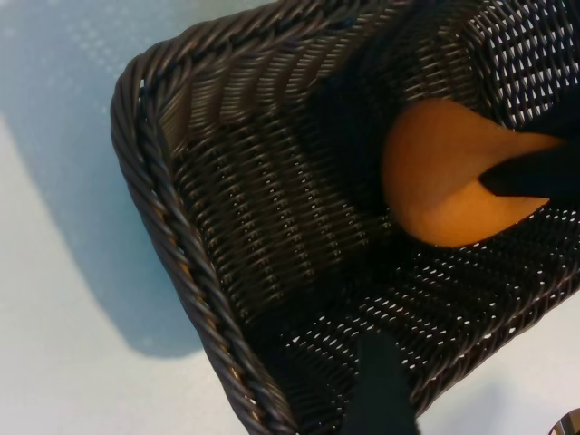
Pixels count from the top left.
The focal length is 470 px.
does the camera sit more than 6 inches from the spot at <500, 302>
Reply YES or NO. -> YES
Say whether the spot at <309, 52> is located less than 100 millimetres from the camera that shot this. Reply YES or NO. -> NO
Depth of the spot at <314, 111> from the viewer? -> 31.4 centimetres
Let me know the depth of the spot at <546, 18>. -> 34.1 centimetres
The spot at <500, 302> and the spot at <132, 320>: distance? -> 21.9 centimetres
